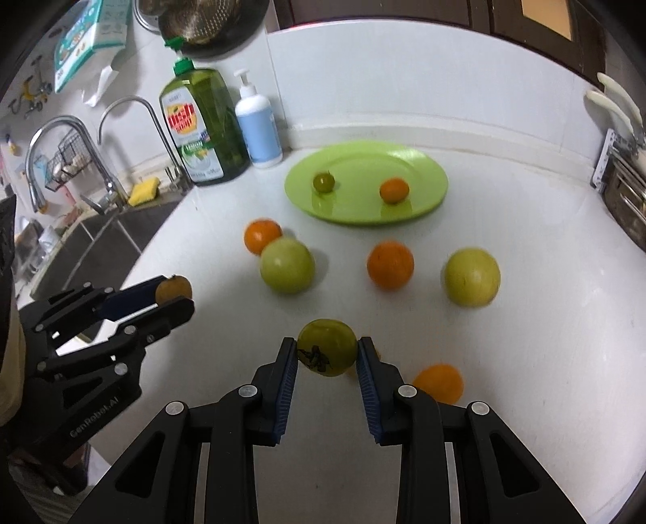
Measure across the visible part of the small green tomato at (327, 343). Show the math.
Actual size ≈ 2.7 cm
Edges: (324, 376), (330, 319)
Size in pixels = sqrt((330 - 324)^2 + (376 - 319)^2) = 57 px
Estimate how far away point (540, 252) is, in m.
0.214
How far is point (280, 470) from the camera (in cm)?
13.3
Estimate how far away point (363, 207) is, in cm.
28.4
